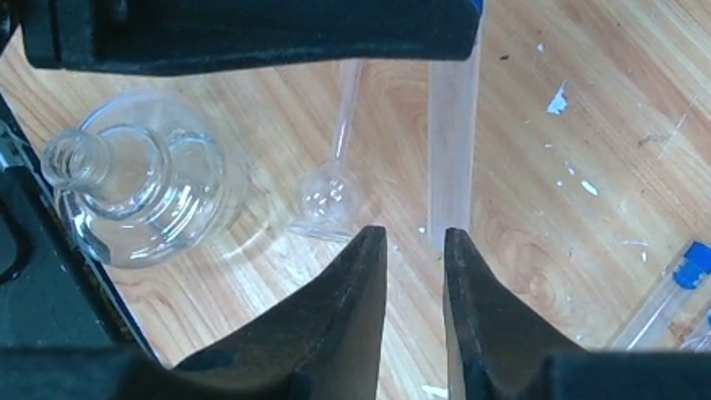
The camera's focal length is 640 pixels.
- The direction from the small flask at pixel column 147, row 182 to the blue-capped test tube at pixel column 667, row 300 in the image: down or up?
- down
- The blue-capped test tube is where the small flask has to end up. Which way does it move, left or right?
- right
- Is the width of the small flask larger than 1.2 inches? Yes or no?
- yes
